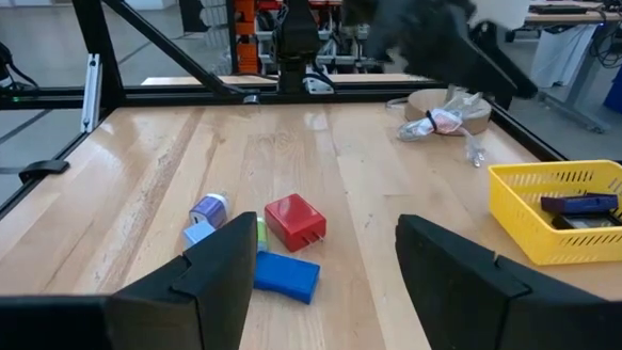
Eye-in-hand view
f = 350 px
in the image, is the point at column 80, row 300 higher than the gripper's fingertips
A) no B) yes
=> A
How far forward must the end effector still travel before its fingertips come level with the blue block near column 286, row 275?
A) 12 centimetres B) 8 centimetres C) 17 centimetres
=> C
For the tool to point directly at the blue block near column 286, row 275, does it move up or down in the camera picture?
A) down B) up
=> A
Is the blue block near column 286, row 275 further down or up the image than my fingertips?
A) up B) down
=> B
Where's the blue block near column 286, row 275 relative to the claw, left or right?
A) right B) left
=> B
